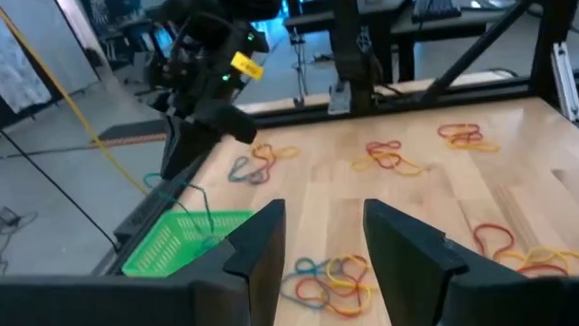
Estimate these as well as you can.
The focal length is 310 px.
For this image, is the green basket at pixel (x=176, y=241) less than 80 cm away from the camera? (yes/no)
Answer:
Yes.
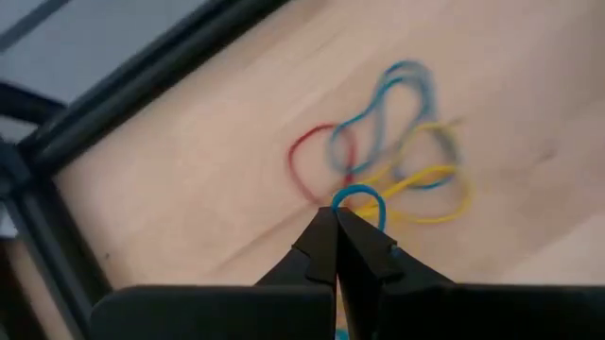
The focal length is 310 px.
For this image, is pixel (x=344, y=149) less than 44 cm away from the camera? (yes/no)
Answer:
Yes.
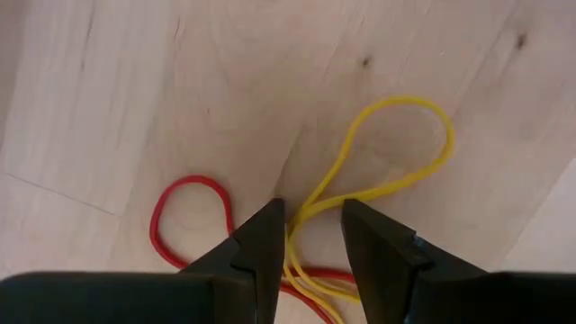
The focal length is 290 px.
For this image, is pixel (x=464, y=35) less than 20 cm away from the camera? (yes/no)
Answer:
Yes.
